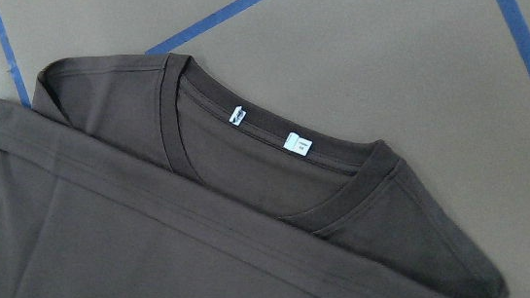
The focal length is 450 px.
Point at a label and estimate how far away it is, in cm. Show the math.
Position in the image: (296, 144)
Edge pixels: (287, 139), (308, 149)
Size in pixels = √((308 - 287)² + (149 - 139)²) = 23 px
True size ≈ 1.8 cm
Depth = focal length × true size / size in pixels = 450 × 1.8 / 23 = 35.2 cm
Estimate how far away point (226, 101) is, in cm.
36.2
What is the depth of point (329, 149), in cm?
33.4
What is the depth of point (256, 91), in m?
0.354
